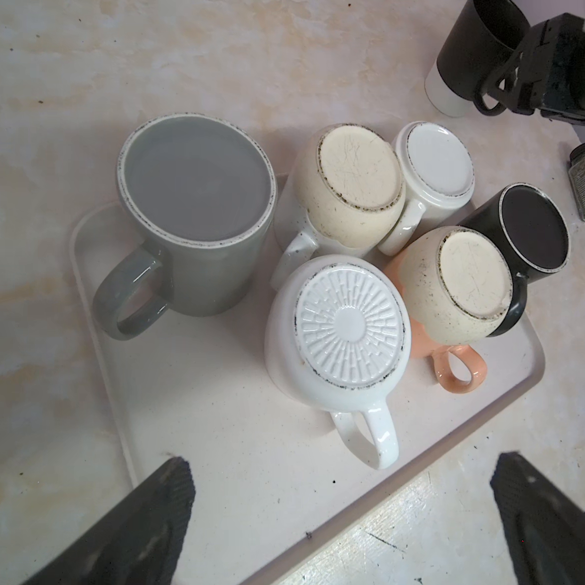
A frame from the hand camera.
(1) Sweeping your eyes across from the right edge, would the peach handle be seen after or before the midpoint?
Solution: before
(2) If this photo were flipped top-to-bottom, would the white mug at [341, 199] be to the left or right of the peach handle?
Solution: left
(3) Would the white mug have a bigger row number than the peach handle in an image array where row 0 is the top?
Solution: no
